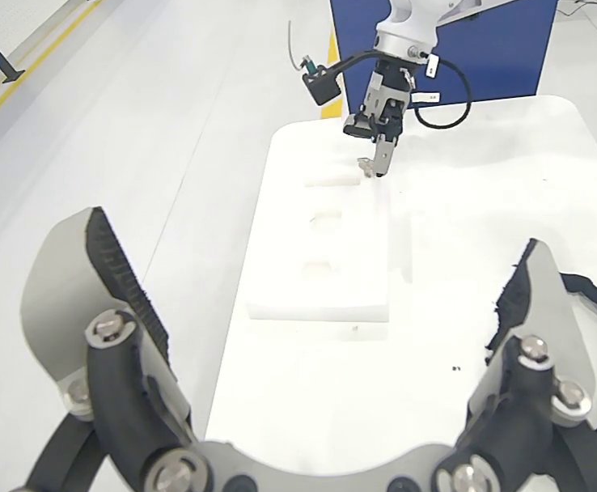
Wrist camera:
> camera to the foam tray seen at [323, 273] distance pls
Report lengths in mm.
554 mm
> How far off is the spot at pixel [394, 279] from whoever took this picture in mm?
556 mm
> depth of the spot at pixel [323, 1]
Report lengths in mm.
2547 mm
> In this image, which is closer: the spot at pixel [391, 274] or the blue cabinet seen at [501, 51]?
the spot at pixel [391, 274]
